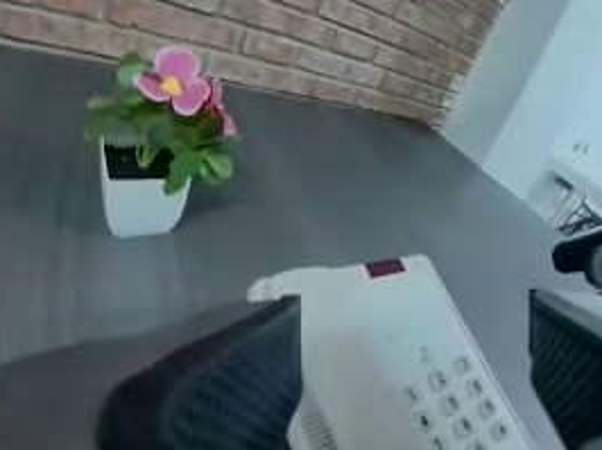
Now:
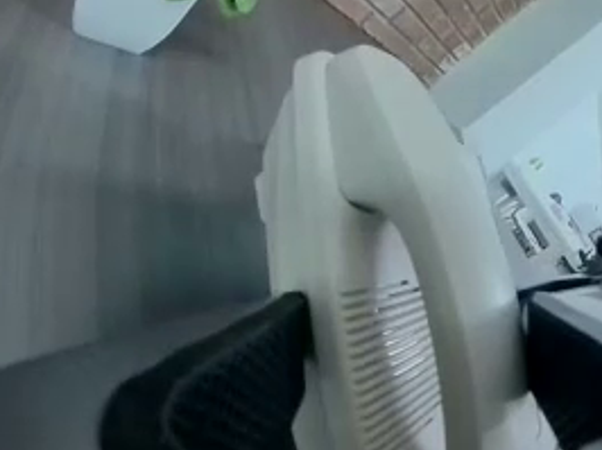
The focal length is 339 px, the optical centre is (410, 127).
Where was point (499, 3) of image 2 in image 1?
[470, 28]
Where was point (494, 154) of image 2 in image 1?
[530, 160]
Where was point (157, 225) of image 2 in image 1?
hidden
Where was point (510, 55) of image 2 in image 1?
[501, 69]
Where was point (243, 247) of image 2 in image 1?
hidden
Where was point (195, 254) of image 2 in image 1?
hidden
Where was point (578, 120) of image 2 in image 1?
out of view
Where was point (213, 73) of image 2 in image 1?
[230, 220]
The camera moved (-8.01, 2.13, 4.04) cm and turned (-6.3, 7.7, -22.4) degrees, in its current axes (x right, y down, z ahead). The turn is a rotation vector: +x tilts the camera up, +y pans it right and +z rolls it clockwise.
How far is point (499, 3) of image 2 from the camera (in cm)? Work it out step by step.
Same point in image 1: (470, 28)
Lens distortion: too large to triangulate
Depth ≈ 90.0 cm
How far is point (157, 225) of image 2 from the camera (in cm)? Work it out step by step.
Same point in image 1: hidden, so can't triangulate
Depth ≈ 14.7 cm
